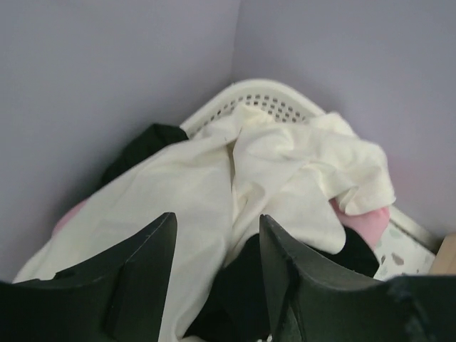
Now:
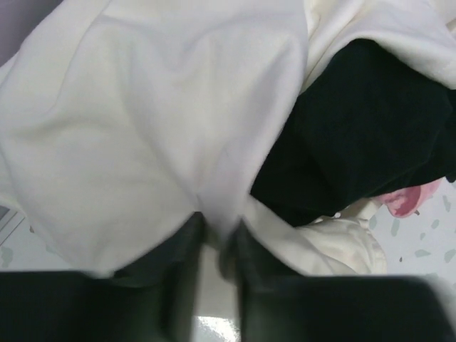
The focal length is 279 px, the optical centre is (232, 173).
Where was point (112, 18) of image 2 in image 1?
[108, 222]
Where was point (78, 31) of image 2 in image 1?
[86, 229]
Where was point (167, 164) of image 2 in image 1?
hidden
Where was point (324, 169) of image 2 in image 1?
[235, 326]
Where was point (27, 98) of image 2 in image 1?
[50, 276]
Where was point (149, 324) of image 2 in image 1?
on the gripper
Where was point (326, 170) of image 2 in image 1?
[236, 327]
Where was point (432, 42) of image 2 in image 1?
[310, 230]
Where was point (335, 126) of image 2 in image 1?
[242, 296]
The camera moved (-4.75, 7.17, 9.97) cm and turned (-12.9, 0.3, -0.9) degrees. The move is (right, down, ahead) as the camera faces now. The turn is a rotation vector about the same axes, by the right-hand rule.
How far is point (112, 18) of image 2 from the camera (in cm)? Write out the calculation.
Match in image 1: (108, 222)
Lens distortion: small
Corrected for the turn = (108, 222) rotated by (12.9, -0.3, 0.9) degrees = (108, 157)
Disparity in y = 157 - 18 = 139 px
Pixels from centre = 157 - 173 = -16 px
Depth = (focal length * move down - pixels from centre * move ahead) / disparity = (279 * 7.17 - (-16) * 9.97) / 139 = (2000.43 - (-159.52)) / 139 = 2159.95 / 139 = 15.5 cm
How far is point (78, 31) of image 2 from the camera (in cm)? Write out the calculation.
Match in image 1: (86, 229)
Lens distortion: small
Corrected for the turn = (86, 229) rotated by (12.9, -0.3, 0.9) degrees = (86, 163)
Disparity in y = 163 - 31 = 132 px
Pixels from centre = 163 - 173 = -10 px
Depth = (focal length * move down - pixels from centre * move ahead) / disparity = (279 * 7.17 - (-10) * 9.97) / 132 = (2000.43 - (-99.7)) / 132 = 2100.13 / 132 = 15.9 cm
